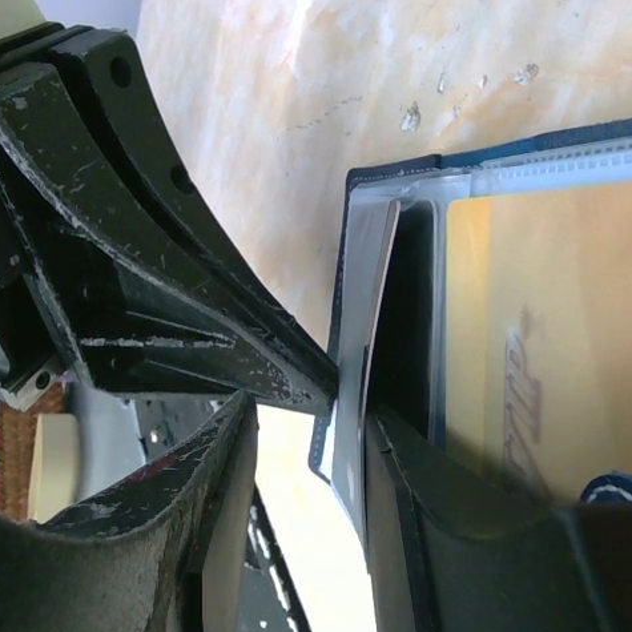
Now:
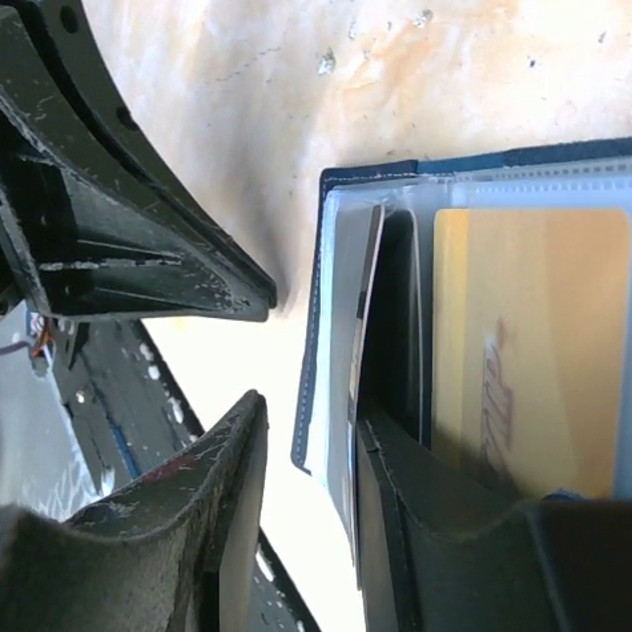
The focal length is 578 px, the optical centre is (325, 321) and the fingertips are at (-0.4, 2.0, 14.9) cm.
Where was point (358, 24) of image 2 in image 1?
[448, 76]
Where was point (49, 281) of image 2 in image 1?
[92, 355]
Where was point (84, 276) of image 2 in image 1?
[131, 350]
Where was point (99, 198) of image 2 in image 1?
[141, 277]
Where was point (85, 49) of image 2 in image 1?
[138, 105]
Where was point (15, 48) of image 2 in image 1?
[50, 112]
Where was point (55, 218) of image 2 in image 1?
[100, 288]
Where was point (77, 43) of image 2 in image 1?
[129, 98]
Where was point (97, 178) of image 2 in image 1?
[139, 256]
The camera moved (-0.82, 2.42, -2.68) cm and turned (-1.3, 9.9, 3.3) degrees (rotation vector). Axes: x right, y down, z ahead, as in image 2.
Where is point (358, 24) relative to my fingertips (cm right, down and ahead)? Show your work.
In image 1: (448, 76)
Lens distortion: small
Without the rotation = (448, 76) rotated by (1.3, -9.9, -3.3) degrees = (333, 62)
Disparity in y = 62 − 24 = 38 px
Pixels from centre = 62 − 321 = -259 px
Depth = (focal length × move down − pixels from centre × move ahead) ÷ disparity = (578 × 2.42 − (-259) × (-2.68)) ÷ 38 = (1398.76 − 694.12) ÷ 38 = 704.64 ÷ 38 = 18.5 cm
Right of the camera = (x − centre x) × depth ÷ focal length = (358 − 325) × 18.5 ÷ 578 = 1.1 cm
Down from the camera = (y − centre y) × depth ÷ focal length = (24 − 321) × 18.5 ÷ 578 = -9.5 cm
From the fingertips = (right, down, depth) − fingertips = (1.1, -9.5, 18.5) − (-0.4, 2.0, 14.9) = (1.5, -11.5, 3.6) cm
Between the fingers? no
